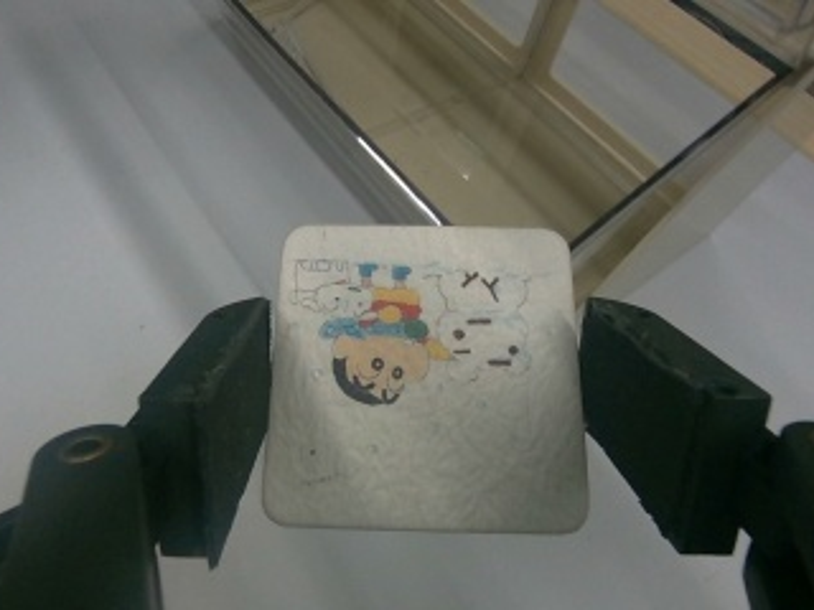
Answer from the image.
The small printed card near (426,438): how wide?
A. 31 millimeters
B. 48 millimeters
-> B
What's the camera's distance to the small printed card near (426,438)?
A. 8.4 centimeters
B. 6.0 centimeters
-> A
